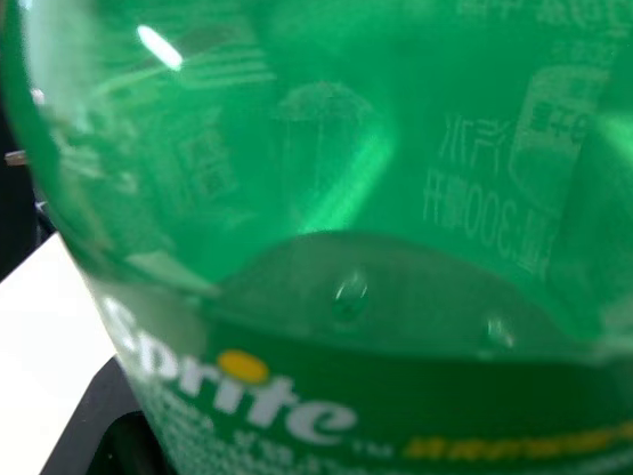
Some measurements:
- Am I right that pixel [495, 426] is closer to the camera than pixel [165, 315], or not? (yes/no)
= Yes
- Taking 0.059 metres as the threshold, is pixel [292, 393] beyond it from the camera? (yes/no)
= No
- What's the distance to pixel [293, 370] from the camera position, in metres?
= 0.05
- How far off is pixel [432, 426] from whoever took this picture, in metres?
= 0.04
